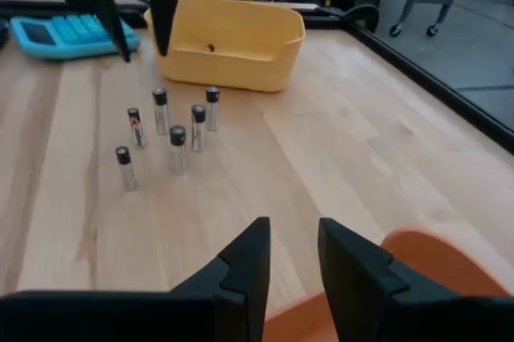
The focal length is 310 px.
the batteries @ 178,151 left-right relation to gripper = Left
Own-frame vertical TCP shift toward the orange tray @ 437,263 = Down
side shift to align with the orange tray @ 437,263 = Right by 0.087m
the batteries @ 178,151 axial distance ahead of gripper = 0.169m
